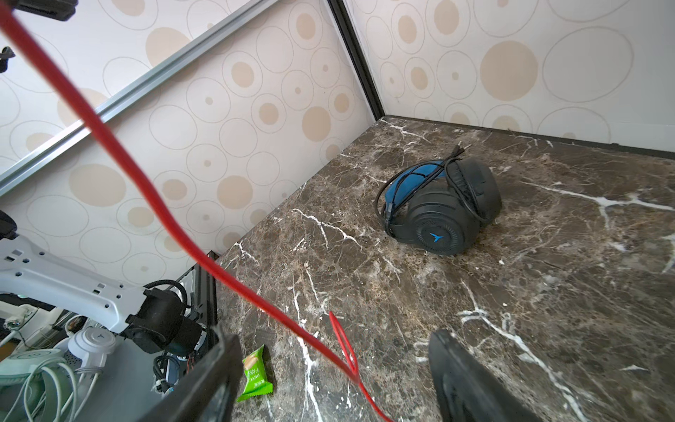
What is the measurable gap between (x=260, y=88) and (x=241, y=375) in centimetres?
72.3

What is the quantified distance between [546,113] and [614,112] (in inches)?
3.51

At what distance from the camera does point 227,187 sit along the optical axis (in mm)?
731

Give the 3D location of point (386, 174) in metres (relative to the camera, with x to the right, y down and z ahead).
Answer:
(0.122, -0.076, 0.583)

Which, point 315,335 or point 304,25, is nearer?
point 315,335

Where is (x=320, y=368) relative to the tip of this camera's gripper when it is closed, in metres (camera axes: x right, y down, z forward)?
(-0.024, 0.173, 0.257)

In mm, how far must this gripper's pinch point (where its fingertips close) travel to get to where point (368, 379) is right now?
272

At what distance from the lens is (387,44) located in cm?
64.3

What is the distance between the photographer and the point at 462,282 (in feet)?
1.094

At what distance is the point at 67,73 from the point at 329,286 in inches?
27.13

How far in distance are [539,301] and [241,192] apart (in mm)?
738

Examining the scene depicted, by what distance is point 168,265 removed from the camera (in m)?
0.729

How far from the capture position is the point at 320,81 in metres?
0.747

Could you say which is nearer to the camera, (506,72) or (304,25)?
(506,72)

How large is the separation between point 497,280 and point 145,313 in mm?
569

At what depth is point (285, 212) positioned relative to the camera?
702 mm

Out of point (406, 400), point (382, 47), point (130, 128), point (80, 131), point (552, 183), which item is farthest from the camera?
point (382, 47)

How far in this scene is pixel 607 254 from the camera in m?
0.276

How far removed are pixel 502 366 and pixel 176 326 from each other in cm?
53.2

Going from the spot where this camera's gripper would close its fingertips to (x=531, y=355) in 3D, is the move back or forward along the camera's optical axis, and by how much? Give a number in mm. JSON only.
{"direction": "forward", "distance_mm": 157}

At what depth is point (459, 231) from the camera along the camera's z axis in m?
0.315

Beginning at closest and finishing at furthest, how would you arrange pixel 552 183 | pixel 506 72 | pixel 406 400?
pixel 406 400, pixel 552 183, pixel 506 72

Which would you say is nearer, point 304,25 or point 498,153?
point 498,153

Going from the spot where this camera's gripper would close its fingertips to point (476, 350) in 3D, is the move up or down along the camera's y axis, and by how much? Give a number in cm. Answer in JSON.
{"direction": "down", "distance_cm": 10.5}

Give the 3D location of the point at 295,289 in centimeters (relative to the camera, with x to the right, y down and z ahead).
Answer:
(-8.4, 15.6, 48.0)

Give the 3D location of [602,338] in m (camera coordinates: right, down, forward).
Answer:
(0.263, 0.121, 0.235)

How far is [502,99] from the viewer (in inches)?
19.10
